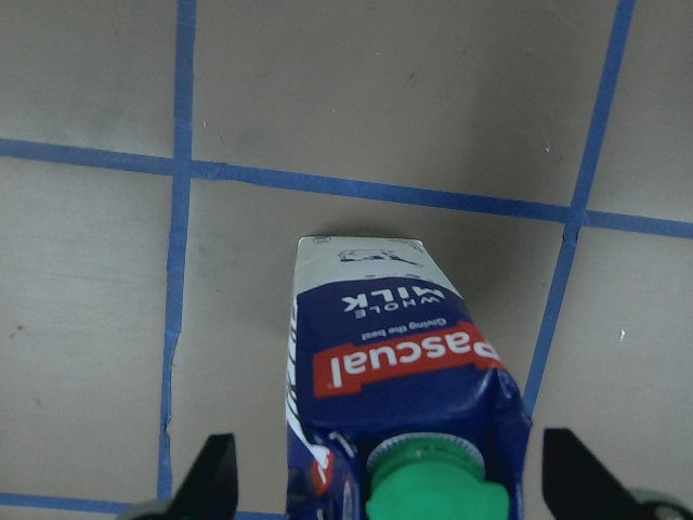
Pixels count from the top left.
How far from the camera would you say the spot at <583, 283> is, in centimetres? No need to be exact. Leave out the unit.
32
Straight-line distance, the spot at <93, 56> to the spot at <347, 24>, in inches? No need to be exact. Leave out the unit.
5
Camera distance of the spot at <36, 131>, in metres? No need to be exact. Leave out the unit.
0.28
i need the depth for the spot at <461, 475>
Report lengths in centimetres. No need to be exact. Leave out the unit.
12
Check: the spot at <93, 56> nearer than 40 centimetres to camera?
Yep
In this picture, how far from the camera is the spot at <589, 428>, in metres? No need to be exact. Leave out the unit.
0.35
